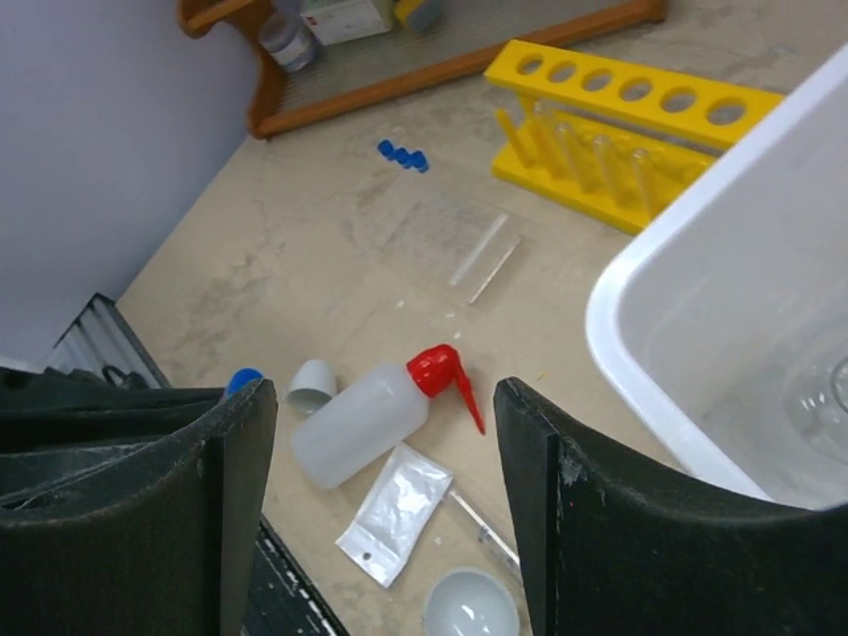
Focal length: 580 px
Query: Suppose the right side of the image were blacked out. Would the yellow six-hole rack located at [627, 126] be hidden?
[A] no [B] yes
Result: B
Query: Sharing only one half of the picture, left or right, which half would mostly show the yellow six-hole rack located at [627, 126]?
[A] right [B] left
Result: A
